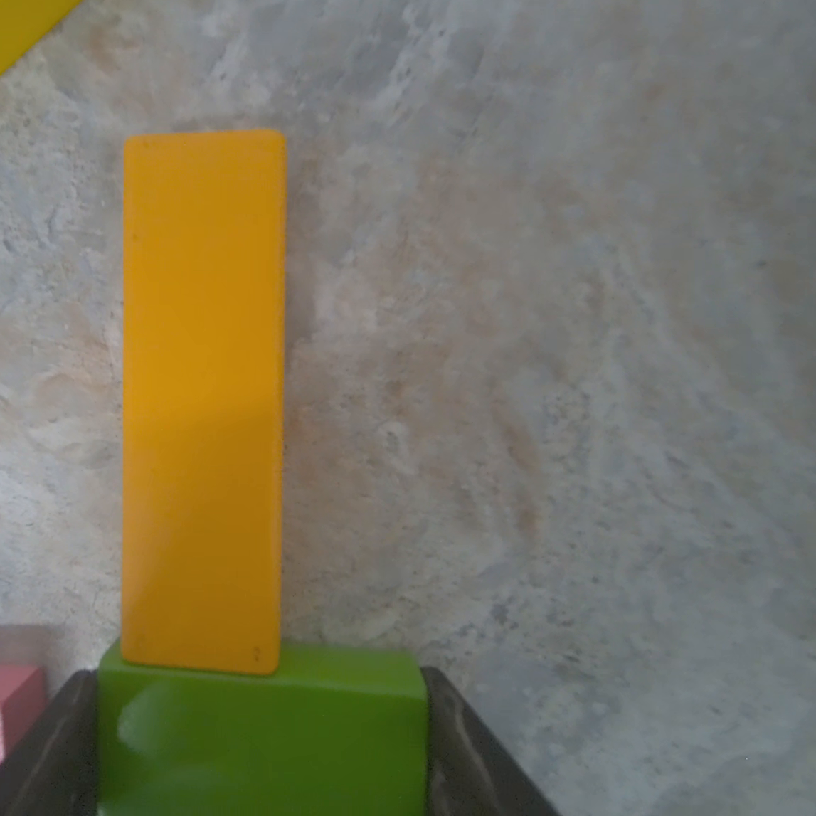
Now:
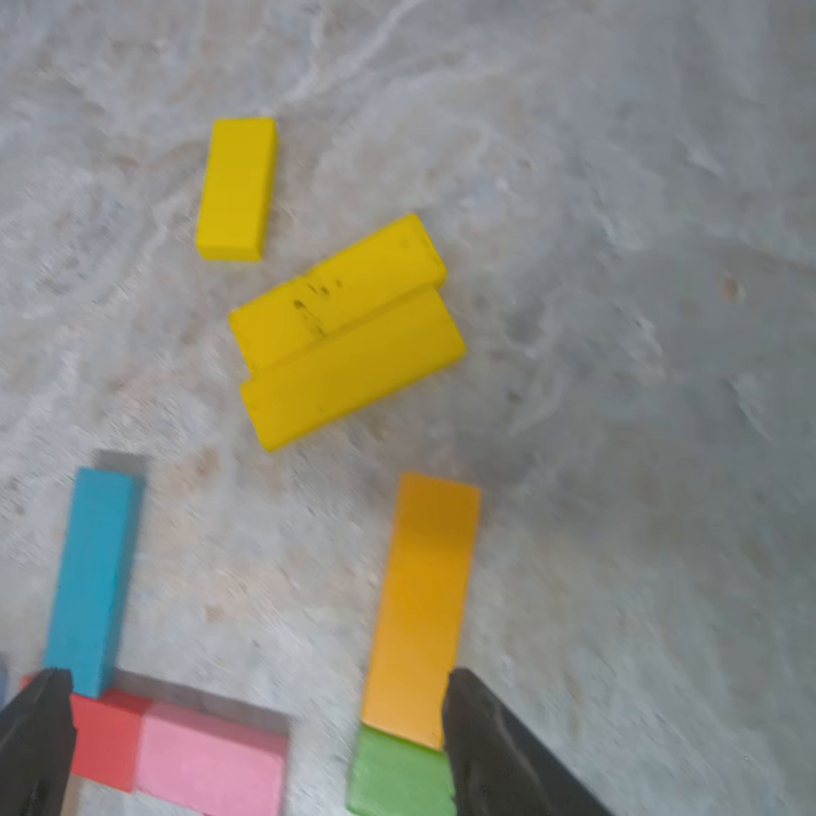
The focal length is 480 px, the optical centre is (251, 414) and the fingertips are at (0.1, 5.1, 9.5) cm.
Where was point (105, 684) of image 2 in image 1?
out of view
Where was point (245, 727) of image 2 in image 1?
out of view
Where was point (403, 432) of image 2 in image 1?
[152, 42]
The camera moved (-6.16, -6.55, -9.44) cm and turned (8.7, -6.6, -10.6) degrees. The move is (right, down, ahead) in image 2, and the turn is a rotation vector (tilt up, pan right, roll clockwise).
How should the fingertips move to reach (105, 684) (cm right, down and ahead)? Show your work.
In image 1: out of view, so can't triangulate
Depth by eye ≈ 21.3 cm
Right of the camera ≈ -6.5 cm
Down from the camera ≈ 11.1 cm
From the fingertips = (right, down, depth) − fingertips = (-6.5, 11.1, 21.3) − (0.1, 5.1, 9.5) = (-6.6, 6.0, 11.8) cm
Between the fingers? no
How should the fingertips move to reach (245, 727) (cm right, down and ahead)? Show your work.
In image 1: out of view, so can't triangulate
Depth by eye ≈ 20.3 cm
Right of the camera ≈ -0.3 cm
Down from the camera ≈ 12.3 cm
From the fingertips = (right, down, depth) − fingertips = (-0.3, 12.3, 20.3) − (0.1, 5.1, 9.5) = (-0.4, 7.2, 10.8) cm
Between the fingers? no
